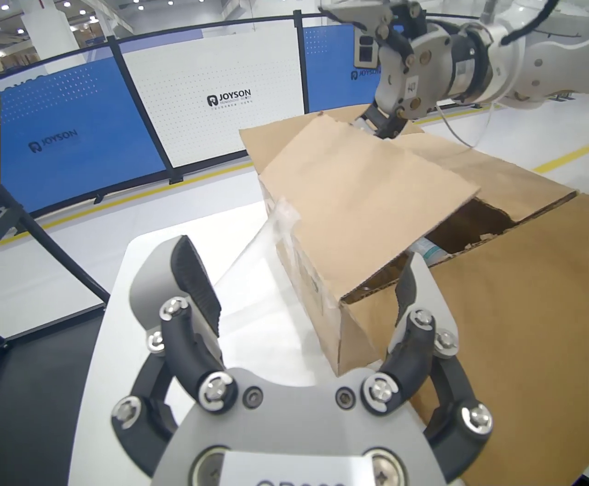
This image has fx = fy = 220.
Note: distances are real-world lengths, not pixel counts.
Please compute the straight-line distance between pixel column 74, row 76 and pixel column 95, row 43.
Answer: Approx. 28.7 cm.
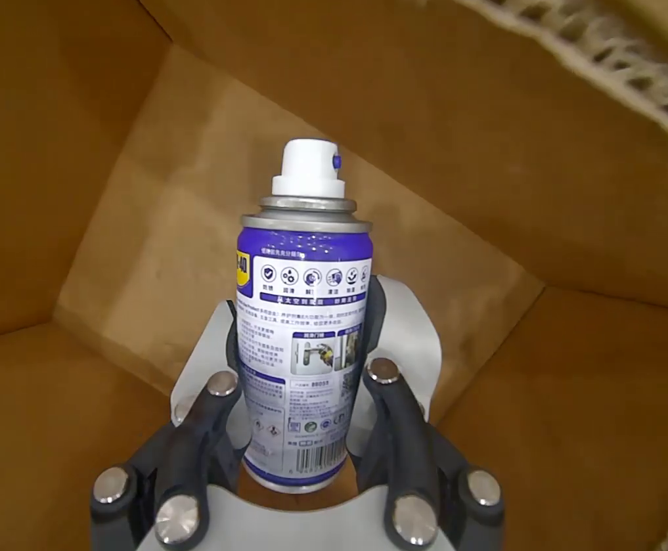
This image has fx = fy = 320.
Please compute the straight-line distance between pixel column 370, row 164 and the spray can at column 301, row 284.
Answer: Approx. 13.7 cm.
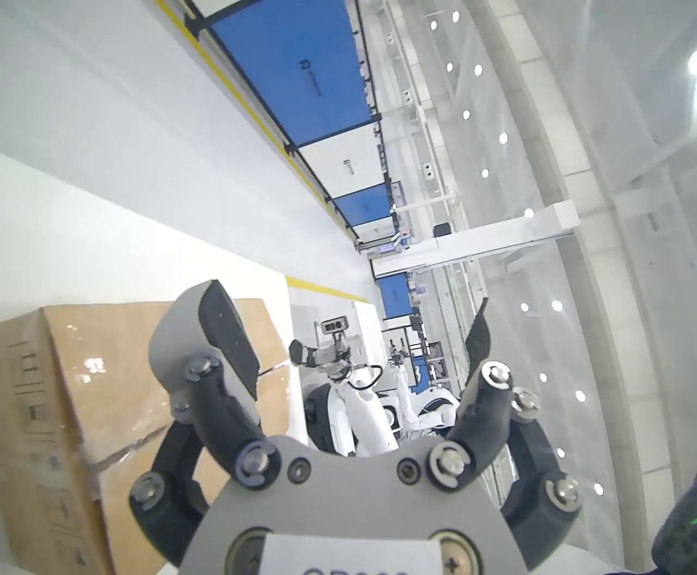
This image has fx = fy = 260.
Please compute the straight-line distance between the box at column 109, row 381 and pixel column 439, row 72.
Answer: Approx. 851.2 cm.
